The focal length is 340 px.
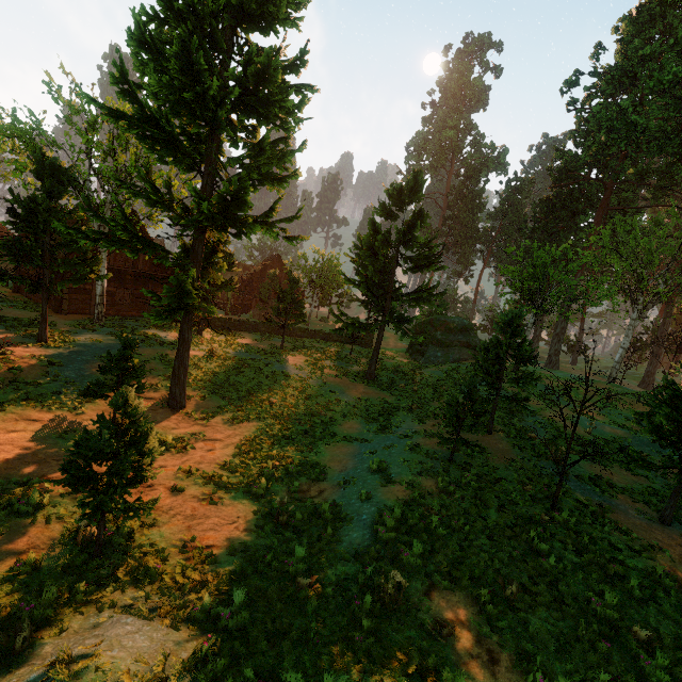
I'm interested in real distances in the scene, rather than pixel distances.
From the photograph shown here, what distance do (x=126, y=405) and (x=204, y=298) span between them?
18.0 meters

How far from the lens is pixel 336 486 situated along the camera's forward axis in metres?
12.1

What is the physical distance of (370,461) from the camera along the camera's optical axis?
41.9 feet

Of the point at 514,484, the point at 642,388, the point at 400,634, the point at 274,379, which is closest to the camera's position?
the point at 400,634

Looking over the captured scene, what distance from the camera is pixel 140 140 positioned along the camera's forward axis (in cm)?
1254

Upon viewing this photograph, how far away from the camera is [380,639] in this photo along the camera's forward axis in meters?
5.96

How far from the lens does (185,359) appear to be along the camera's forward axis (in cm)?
1516

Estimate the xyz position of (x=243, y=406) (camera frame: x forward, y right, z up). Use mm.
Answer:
(17328, -4955, -3330)

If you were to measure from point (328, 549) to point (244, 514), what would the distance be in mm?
2856

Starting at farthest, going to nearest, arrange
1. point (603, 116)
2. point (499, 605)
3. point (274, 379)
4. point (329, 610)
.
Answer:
point (603, 116) → point (274, 379) → point (499, 605) → point (329, 610)

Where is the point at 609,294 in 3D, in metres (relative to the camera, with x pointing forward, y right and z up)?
(23.91, 18.79, 3.25)

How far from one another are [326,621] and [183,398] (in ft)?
39.3

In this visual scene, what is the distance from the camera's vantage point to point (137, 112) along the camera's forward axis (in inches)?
492

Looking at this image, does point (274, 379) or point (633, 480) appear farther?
point (274, 379)

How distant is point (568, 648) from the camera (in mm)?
6332

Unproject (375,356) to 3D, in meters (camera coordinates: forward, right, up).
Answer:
(24.39, 2.48, -1.11)

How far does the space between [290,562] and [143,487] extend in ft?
17.2

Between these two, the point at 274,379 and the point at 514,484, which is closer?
the point at 514,484

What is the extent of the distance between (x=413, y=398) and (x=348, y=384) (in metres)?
4.41

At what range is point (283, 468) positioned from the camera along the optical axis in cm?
1293

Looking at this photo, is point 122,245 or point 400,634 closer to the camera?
point 400,634

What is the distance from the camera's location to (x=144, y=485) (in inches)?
397

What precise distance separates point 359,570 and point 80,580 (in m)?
5.57
